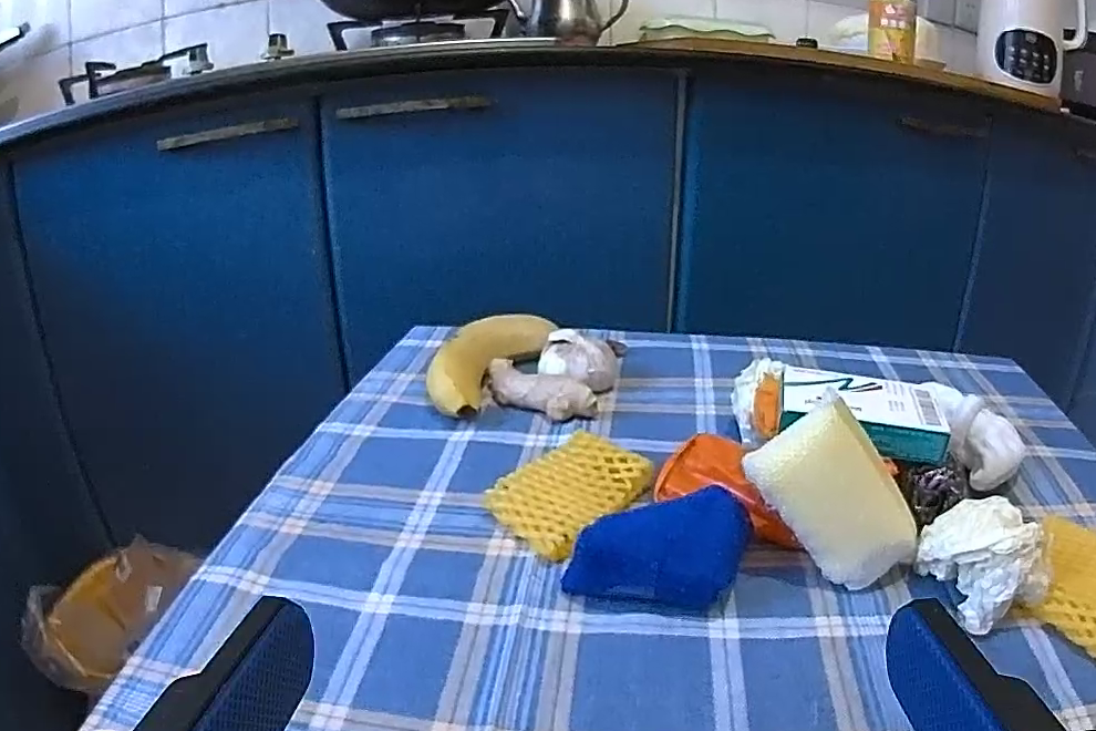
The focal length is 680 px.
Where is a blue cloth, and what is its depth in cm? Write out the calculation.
Pixel: (679, 549)
Opposite edges: (582, 532), (743, 552)
Apparent size = sqrt((743 - 582)^2 + (552 - 532)^2) = 162 px
Real size: about 7.1 cm
Distance from the camera = focal length * real size / apparent size = 680 * 7.1 / 162 = 29.8 cm
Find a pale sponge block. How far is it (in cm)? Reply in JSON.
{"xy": [820, 475], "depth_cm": 28.7}
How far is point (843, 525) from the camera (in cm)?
28.9
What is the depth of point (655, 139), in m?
0.695
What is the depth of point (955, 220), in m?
0.838
